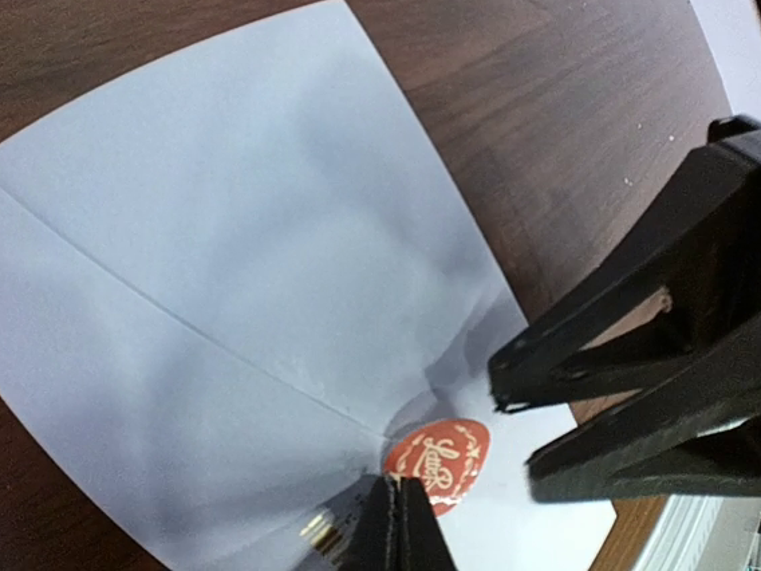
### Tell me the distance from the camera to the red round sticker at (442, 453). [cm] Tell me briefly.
The depth is 10.2cm.

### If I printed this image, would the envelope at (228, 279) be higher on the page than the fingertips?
Yes.

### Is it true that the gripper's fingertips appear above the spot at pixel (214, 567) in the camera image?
Yes.

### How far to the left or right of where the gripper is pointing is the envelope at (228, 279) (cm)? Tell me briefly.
From here, 3.3cm left.

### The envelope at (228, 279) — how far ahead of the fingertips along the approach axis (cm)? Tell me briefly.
Close to 1.0cm.

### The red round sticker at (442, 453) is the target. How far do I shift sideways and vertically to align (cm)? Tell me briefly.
1.1cm right and 0.3cm up should do it.

